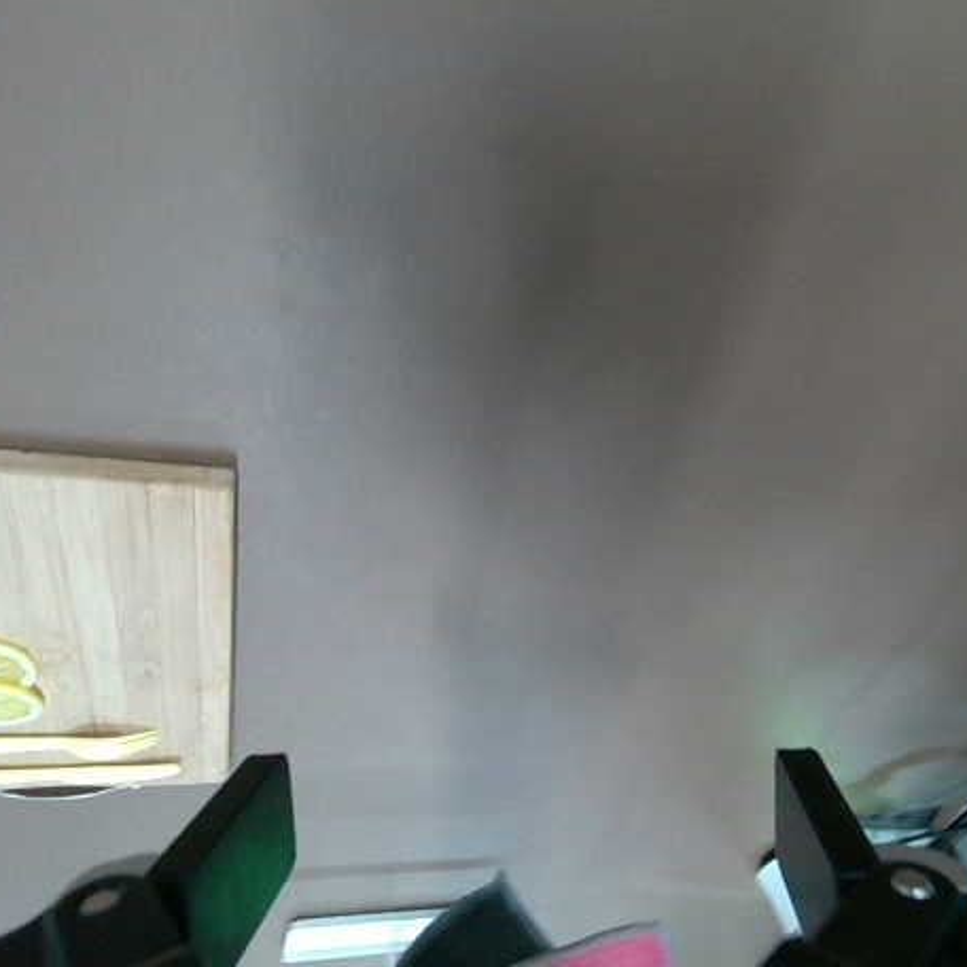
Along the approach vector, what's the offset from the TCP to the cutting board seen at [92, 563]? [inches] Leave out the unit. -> 11.6
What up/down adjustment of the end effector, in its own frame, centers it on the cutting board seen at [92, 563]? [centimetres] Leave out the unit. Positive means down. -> 3.2
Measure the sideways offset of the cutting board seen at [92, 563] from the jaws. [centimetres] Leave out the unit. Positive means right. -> -26.7
